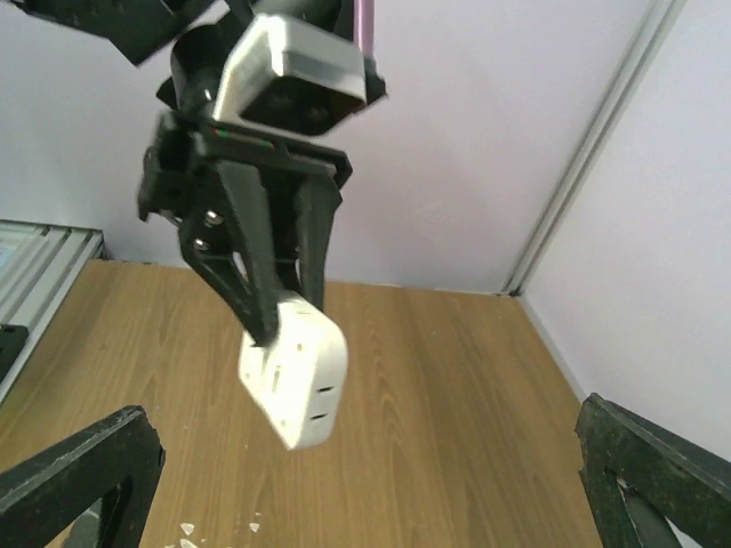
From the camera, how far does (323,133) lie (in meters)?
0.21

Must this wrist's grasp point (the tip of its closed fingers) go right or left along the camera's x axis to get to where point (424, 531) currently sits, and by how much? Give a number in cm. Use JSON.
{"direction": "right", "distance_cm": 5.6}

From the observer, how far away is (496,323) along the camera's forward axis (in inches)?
28.99

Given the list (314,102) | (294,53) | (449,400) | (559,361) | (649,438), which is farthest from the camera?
(559,361)

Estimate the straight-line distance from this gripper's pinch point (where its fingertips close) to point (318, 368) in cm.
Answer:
8.0

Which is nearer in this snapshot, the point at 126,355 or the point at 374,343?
the point at 126,355

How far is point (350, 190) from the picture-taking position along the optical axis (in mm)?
703

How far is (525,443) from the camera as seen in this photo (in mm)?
554

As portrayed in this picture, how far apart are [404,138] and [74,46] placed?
17.15 inches

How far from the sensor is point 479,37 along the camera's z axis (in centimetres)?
58.8

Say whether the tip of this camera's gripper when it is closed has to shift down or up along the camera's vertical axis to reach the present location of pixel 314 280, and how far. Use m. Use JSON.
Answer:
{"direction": "up", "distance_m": 0.031}

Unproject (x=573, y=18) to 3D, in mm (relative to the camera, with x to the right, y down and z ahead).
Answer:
(275, -342, 587)

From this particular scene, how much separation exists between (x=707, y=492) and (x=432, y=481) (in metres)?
0.47

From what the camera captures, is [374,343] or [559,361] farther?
[559,361]

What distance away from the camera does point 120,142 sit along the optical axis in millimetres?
613

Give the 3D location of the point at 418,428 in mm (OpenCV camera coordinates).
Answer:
(62, 184, 537)

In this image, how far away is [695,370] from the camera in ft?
1.66

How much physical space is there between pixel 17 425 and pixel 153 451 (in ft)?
1.52

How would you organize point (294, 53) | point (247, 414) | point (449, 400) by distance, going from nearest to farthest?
point (294, 53), point (247, 414), point (449, 400)

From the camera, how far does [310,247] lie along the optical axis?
21.3 cm

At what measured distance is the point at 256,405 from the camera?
0.51 metres

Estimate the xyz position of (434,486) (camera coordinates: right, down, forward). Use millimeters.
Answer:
(73, 228, 481)

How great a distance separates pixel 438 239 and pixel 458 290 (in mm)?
133

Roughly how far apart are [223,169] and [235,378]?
0.39m

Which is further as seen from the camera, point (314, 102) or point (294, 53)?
point (314, 102)

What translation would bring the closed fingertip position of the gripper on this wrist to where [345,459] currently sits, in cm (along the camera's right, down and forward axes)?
(-2.4, 16.6, 38.8)

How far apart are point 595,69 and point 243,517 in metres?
0.72
